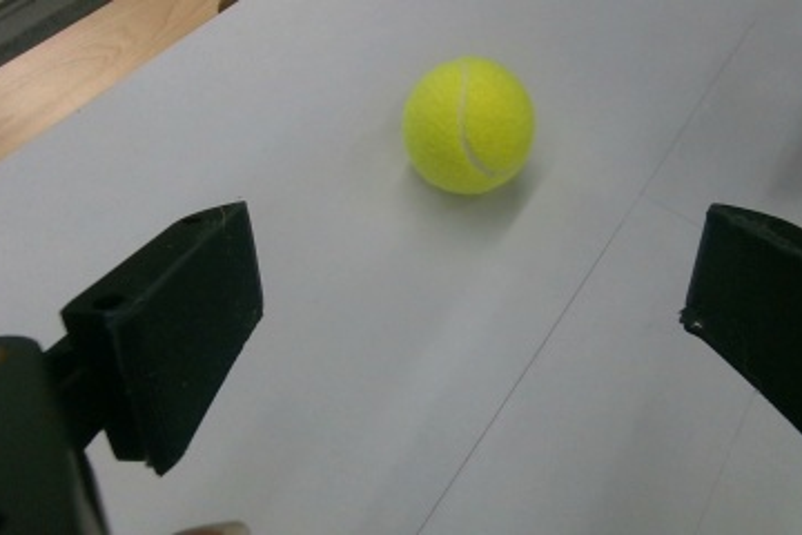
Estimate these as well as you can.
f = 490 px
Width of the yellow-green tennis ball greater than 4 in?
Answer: no
